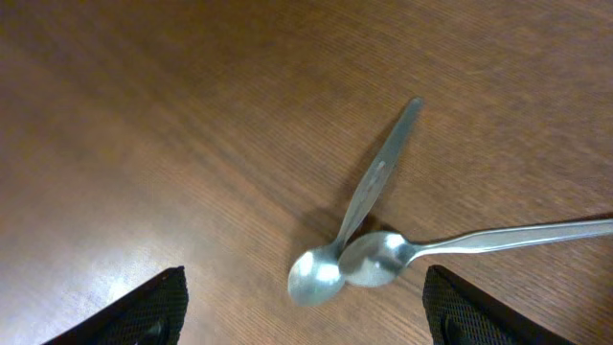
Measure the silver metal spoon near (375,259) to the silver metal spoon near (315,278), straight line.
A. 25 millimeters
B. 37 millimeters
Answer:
B
